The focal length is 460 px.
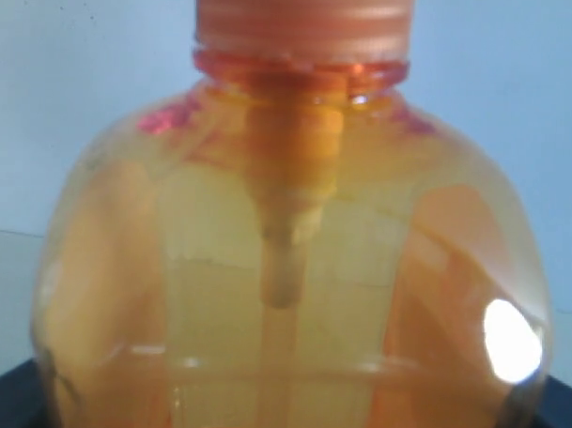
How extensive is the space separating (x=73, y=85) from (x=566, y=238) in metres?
0.575

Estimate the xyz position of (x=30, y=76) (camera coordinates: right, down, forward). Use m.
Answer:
(-0.269, -0.145, 0.487)

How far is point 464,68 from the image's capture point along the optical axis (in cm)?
45.9

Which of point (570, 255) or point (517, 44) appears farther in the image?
point (570, 255)

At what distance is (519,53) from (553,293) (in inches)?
11.81

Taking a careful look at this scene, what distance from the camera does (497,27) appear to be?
44.0 cm

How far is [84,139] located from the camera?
51.7cm

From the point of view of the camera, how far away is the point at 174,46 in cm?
46.4

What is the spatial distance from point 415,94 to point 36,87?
39.9 cm

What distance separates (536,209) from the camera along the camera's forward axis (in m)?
0.526

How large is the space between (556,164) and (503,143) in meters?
0.063

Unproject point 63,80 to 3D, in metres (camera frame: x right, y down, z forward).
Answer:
(-0.235, -0.141, 0.487)

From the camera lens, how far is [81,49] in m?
0.471

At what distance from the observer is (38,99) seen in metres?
0.498

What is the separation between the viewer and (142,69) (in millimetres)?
477

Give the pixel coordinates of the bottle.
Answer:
(286,274)

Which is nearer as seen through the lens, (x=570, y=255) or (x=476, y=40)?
(x=476, y=40)

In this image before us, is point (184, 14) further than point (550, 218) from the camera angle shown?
No
